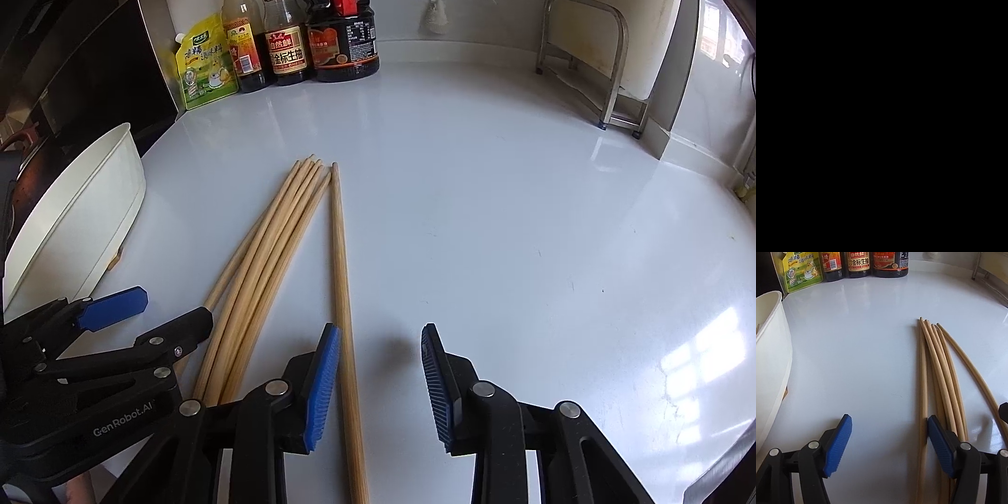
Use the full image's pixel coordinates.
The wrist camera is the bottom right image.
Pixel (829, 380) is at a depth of 15.0 cm.
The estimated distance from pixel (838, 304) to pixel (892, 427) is 23.9 cm.
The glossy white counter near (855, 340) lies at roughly 18.2 cm from the camera.
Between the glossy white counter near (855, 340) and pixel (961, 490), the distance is 18.5 cm.
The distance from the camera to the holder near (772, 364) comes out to 10.2 cm.
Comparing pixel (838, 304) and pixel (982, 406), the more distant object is pixel (838, 304).
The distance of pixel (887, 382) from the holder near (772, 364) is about 11.4 cm.
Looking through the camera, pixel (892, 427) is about 12.1 cm away.
